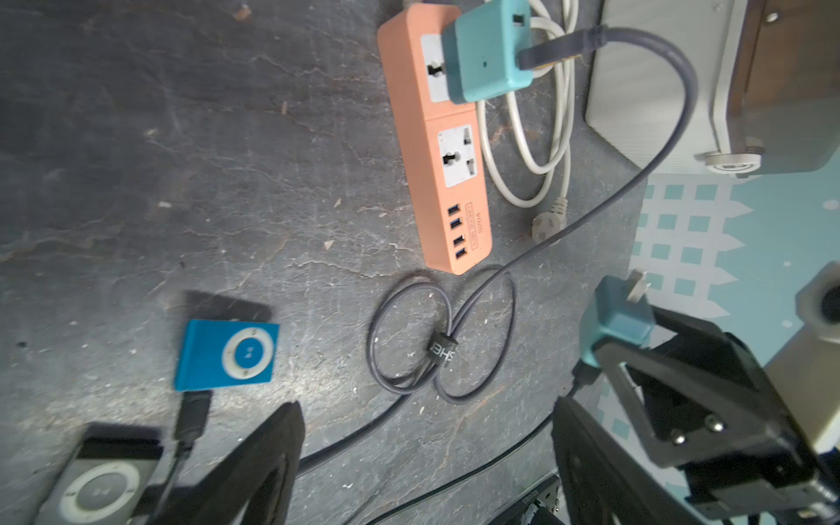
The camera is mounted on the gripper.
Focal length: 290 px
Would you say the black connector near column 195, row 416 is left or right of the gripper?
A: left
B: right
A: left
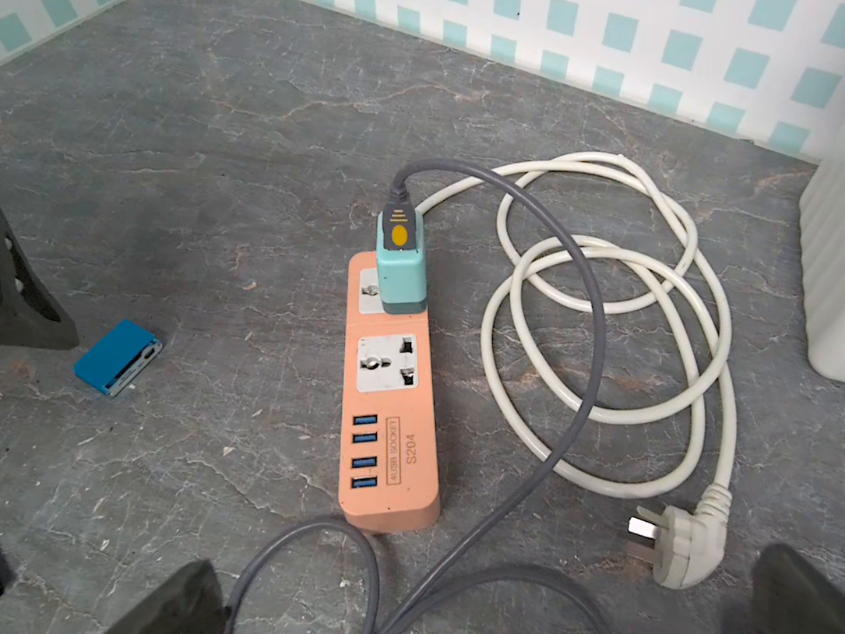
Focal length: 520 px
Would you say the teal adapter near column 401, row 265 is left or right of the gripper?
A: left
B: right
A: left
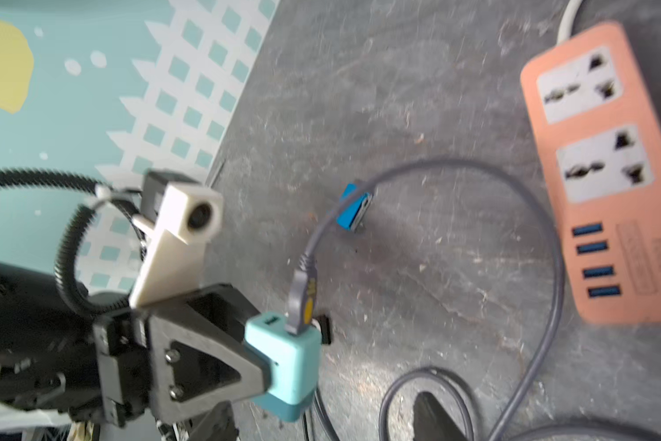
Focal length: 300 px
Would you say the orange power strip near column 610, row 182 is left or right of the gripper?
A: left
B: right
B: right
